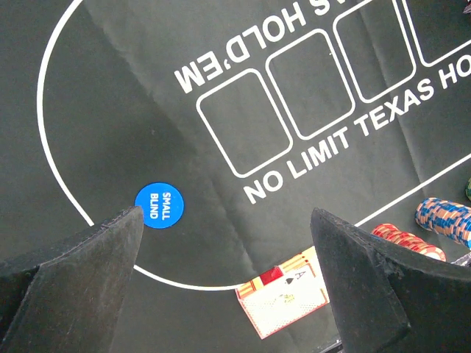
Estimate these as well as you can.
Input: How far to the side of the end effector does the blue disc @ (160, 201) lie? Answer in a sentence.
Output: Compared with the fingertips, the blue disc @ (160, 201) sits off to the side by 2.7 inches to the left.
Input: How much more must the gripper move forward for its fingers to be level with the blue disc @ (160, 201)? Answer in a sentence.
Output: The axial distance from the jaws to the blue disc @ (160, 201) is 3.5 inches.
